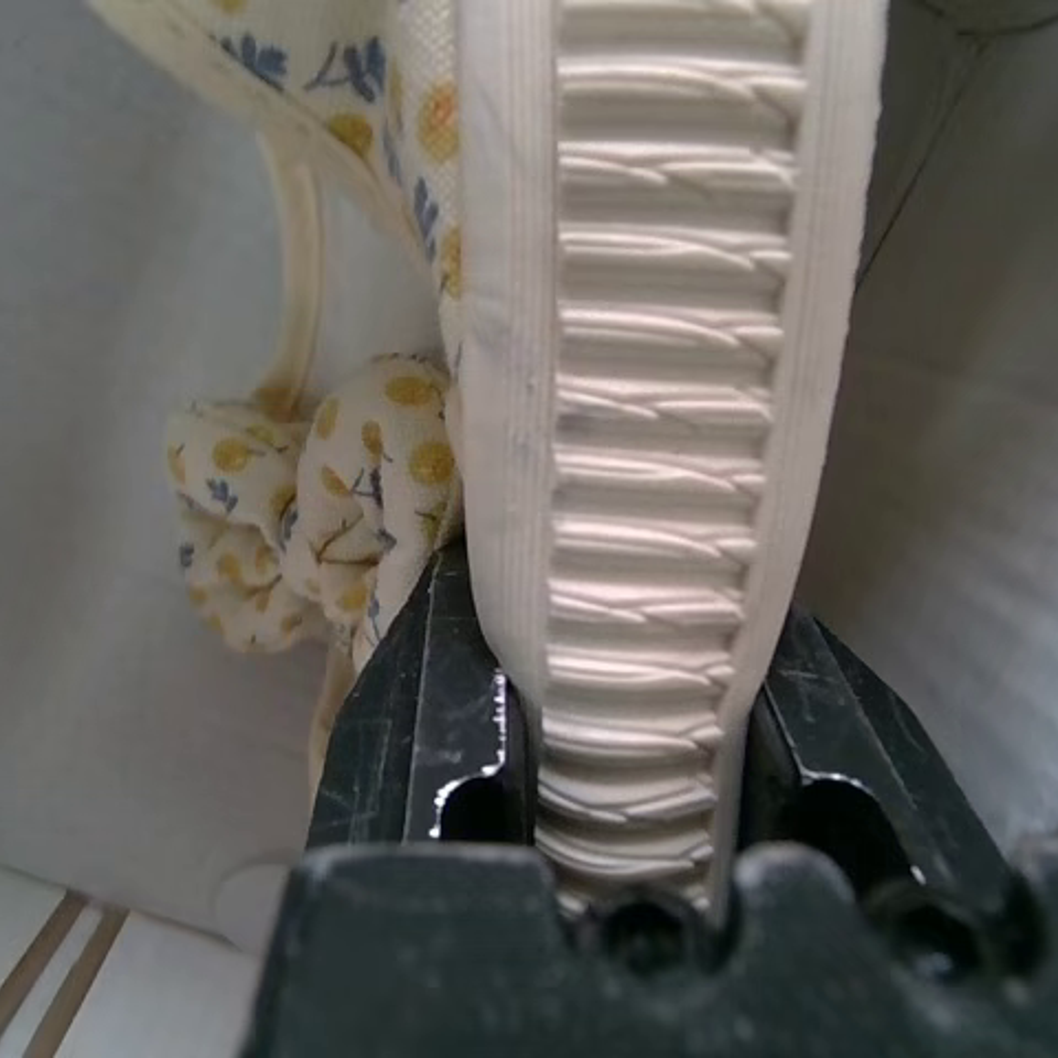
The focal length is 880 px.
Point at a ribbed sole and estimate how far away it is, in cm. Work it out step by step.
Pixel: (666, 153)
Edges: (466, 454), (823, 454)
Apparent size = 823 - 466 = 357 px
Physical size ≈ 2.5 cm
Depth = focal length · physical size / apparent size = 880 · 2.5 / 357 = 6.2 cm
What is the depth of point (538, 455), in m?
0.060
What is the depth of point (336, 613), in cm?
12.1
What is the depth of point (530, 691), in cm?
6.6
